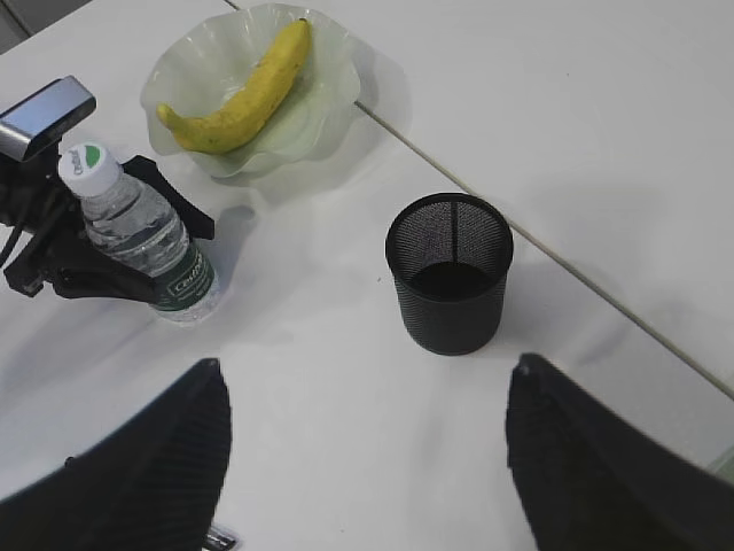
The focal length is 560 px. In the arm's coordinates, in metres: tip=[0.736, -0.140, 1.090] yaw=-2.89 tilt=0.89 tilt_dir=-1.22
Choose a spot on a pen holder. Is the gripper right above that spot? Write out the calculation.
Pen holder: at (449, 273)
Going straight down, the gripper lands at: (414, 483)
Offset right in the image ≈ 0.037 m
Offset up in the image ≈ 0.160 m
Image right, in the arm's axes = (cos(yaw), sin(yaw)) = (cos(-2.89), sin(-2.89)) = (-0.969, -0.249)
Image up, in the arm's axes = (-sin(yaw), cos(yaw)) = (0.249, -0.969)
Move = offset right · image right + offset up · image up = 0.037 · (-0.969, -0.249) + 0.160 · (0.249, -0.969) = (0.004, -0.164) m
Goal = tip + move = (0.736, -0.140) + (0.004, -0.164) = (0.740, -0.304) m
Length of the move = √(0.004² + (-0.164)²) = 0.164 m
Lined up (within 0.02 m)? 0.164 ≥ 0.02, so no
